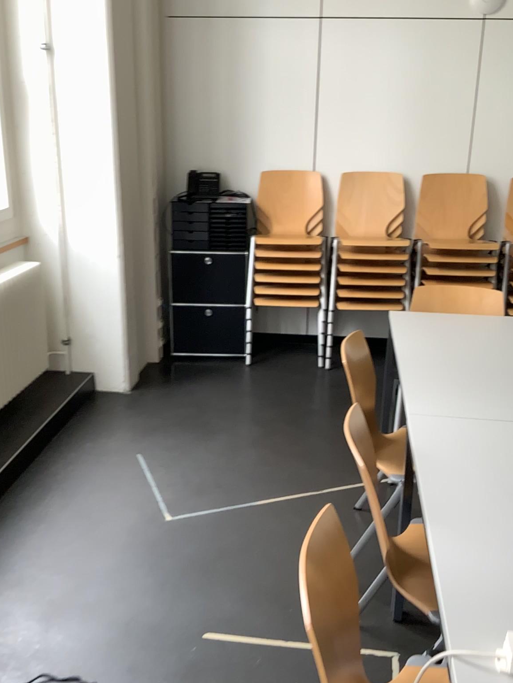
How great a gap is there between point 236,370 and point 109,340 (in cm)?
89

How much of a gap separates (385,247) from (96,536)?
2508mm

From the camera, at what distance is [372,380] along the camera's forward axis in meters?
2.69

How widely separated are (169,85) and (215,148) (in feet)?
1.64

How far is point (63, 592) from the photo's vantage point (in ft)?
7.98

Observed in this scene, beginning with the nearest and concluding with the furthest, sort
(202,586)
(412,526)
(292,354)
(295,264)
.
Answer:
1. (412,526)
2. (202,586)
3. (295,264)
4. (292,354)

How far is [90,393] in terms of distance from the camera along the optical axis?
4.09 m

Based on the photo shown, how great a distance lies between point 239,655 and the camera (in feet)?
7.10

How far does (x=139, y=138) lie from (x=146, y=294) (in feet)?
3.15

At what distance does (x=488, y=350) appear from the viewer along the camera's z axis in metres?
2.74

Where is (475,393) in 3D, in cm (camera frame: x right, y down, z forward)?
(71, 17, 231)

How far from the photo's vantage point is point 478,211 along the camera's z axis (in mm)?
4626

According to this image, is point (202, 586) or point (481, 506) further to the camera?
point (202, 586)

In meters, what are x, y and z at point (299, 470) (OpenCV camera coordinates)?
(0.20, 0.60, 3.30)

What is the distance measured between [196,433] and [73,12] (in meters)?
2.21

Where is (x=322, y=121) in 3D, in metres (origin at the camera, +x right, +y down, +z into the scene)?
(0.43, -1.43, 4.64)

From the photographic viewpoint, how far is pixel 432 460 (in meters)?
1.87

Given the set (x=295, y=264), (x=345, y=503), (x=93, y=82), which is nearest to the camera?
(x=345, y=503)

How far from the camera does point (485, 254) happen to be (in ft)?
14.7

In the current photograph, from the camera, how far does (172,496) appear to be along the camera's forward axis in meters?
3.06

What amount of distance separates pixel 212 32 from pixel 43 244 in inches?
70.8

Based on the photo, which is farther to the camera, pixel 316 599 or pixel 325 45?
pixel 325 45

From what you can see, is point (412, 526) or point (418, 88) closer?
point (412, 526)
